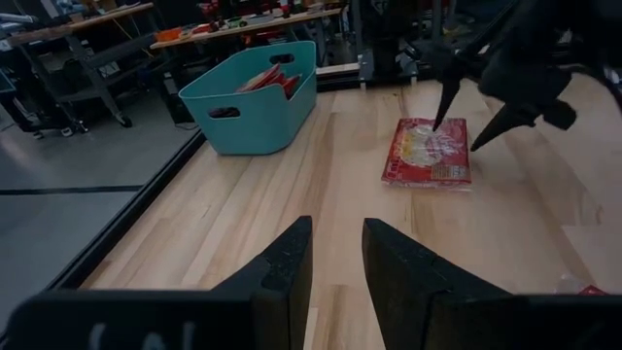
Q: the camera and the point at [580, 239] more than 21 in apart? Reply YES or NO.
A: NO
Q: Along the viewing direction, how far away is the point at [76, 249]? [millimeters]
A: 1745 mm
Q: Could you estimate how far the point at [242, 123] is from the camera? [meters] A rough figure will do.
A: 0.49 m
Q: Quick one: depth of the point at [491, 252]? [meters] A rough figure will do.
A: 0.30 m
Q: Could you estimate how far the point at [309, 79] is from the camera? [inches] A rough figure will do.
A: 23 in
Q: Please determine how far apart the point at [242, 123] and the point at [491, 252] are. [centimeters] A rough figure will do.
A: 37 cm
